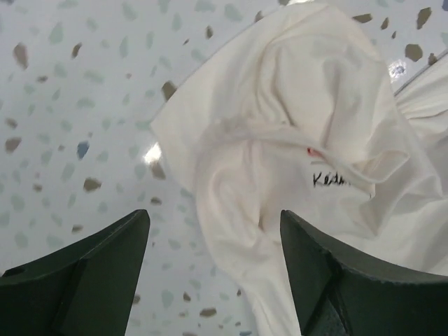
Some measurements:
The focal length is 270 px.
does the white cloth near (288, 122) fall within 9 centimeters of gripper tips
no

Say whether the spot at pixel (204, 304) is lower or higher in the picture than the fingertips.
lower

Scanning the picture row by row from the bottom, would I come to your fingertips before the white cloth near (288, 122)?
yes

